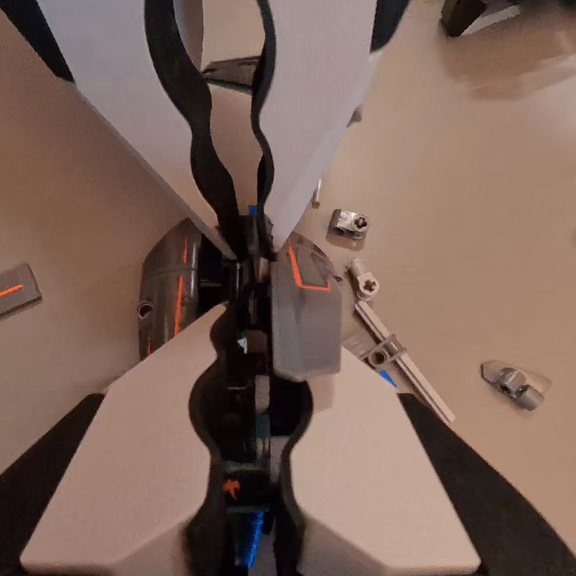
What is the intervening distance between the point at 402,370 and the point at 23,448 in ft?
0.48

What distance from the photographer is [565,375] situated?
17.9 centimetres

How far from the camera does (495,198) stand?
202 millimetres

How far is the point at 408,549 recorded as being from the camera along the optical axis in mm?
62

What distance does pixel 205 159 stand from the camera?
0.12 m

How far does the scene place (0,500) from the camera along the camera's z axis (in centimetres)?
6.5

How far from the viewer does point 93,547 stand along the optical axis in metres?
0.06

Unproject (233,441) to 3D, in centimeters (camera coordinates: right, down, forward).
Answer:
(-1.6, 4.5, 12.8)

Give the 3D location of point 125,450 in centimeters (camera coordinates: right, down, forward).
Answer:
(-2.8, 2.9, 7.6)

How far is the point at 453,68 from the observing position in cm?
22.1

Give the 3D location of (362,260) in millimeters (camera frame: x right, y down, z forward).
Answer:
(28, -9, 184)

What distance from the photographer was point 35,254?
0.19 meters

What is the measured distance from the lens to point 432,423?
0.286ft
